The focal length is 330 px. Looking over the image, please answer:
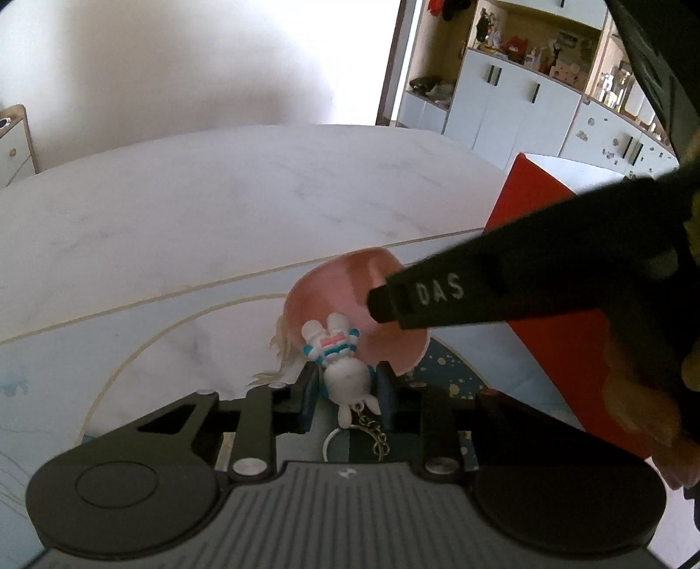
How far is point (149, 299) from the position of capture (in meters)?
0.190

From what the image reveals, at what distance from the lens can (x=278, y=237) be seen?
0.251 metres

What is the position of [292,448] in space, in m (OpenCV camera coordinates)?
(-0.026, 0.075, 0.144)

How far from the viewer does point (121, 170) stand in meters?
0.298

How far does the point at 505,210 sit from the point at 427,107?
2675 millimetres

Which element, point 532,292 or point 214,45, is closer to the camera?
point 532,292

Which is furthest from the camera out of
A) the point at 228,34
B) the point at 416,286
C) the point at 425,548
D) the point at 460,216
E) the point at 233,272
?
the point at 228,34

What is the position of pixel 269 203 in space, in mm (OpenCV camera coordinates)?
(-69, -80, 282)

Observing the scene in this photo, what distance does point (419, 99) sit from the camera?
2393 millimetres

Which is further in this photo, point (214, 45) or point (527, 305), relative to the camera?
point (214, 45)

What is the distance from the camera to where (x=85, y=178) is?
0.281m

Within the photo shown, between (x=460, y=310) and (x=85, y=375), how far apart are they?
0.199m

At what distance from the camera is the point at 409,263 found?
254 millimetres

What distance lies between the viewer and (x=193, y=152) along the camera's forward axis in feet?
1.115

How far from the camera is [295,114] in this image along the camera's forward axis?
102.3 cm

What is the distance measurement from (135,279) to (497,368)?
0.256m

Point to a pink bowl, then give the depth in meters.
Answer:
(350,297), 0.177 meters

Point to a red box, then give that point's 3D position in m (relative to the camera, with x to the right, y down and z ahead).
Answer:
(519,195), at (0.119, -0.066, 0.195)

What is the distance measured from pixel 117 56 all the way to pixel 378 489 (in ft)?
3.638
